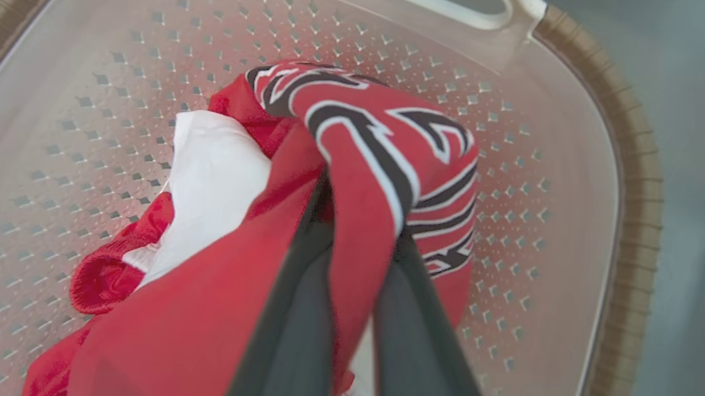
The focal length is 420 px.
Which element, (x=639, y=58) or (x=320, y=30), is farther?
(x=639, y=58)

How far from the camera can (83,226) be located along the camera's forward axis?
20.0cm

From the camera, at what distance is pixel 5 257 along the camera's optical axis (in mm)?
166

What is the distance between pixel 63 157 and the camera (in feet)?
0.559

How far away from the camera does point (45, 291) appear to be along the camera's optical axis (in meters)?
0.192

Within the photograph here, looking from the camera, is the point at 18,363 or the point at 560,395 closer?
the point at 560,395

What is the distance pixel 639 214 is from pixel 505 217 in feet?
0.284

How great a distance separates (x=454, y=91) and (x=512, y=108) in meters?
0.029

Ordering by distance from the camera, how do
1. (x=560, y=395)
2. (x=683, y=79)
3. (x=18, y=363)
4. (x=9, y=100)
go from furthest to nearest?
1. (x=683, y=79)
2. (x=18, y=363)
3. (x=560, y=395)
4. (x=9, y=100)

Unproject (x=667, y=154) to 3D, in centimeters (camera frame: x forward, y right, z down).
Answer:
(30.3, 23.3, -3.2)

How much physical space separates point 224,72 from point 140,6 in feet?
0.215

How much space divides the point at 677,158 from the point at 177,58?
1.138 ft

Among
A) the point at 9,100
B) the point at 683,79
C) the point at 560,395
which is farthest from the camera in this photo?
the point at 683,79

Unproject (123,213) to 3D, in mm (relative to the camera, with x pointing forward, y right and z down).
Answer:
(223, -125, 9)

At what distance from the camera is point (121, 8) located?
0.154 meters

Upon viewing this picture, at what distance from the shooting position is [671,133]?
0.305 m

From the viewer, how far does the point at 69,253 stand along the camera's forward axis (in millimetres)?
199

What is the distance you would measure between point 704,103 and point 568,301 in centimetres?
25.4

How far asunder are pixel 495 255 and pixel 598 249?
0.247ft

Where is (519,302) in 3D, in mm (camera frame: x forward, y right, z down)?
(205, 80, 50)

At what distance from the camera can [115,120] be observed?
0.614 feet

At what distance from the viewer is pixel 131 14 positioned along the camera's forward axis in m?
0.160

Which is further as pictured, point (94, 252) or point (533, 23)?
point (94, 252)
